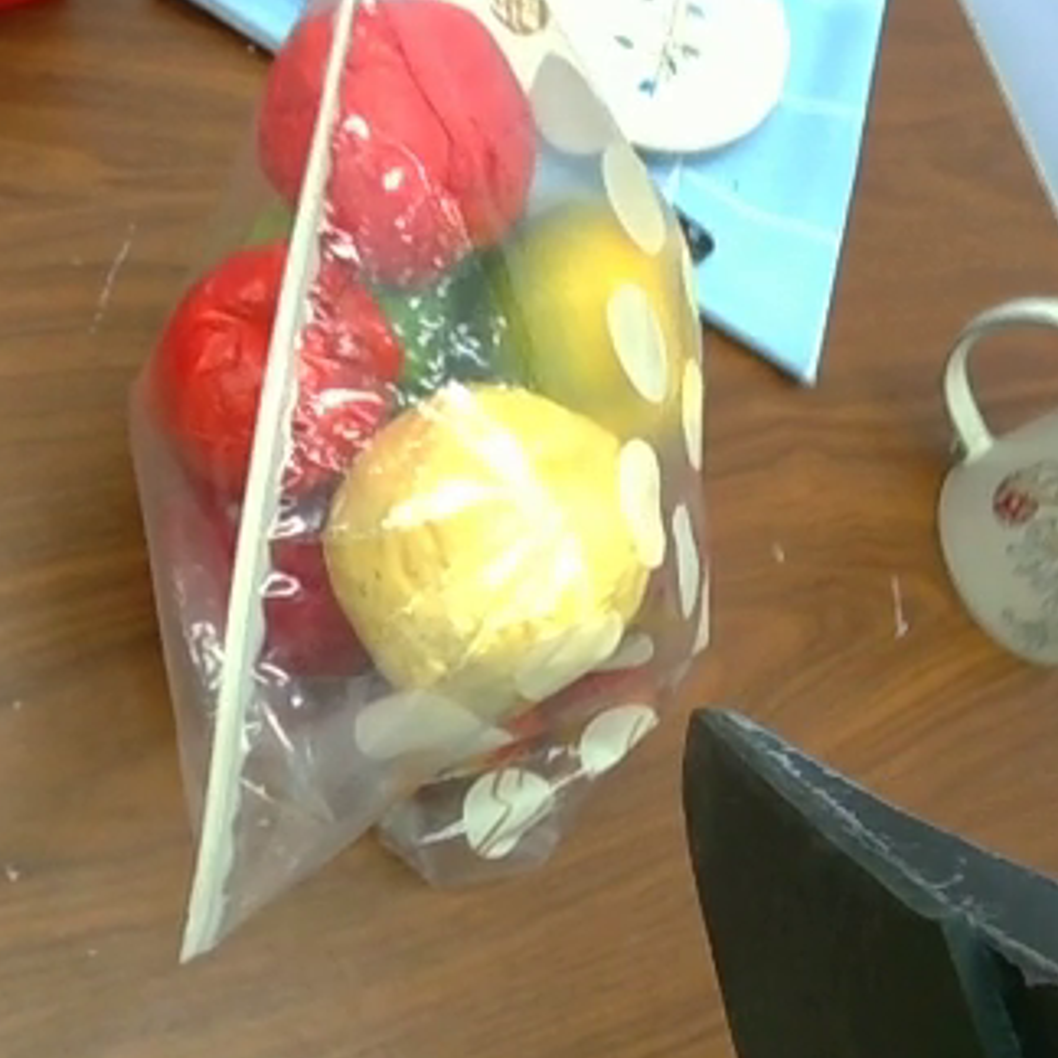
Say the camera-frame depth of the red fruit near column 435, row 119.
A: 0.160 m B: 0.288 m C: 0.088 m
B
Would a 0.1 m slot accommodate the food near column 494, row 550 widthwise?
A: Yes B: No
A
